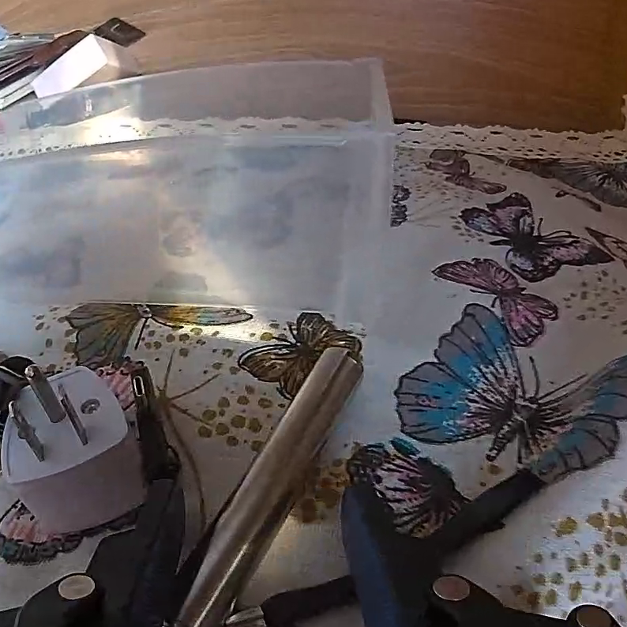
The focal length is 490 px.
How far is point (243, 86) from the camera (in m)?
0.260
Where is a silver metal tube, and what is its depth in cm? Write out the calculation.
Position in the image: (261, 501)
Opposite edges: (234, 492), (284, 519)
Apparent size = √((284 − 234)² + (519 − 492)²) = 57 px
Actual size ≈ 1.5 cm
Depth = focal length × actual size ÷ apparent size = 490 × 1.5 ÷ 57 = 12.9 cm
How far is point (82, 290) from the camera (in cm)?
20.5
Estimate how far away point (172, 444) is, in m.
0.148
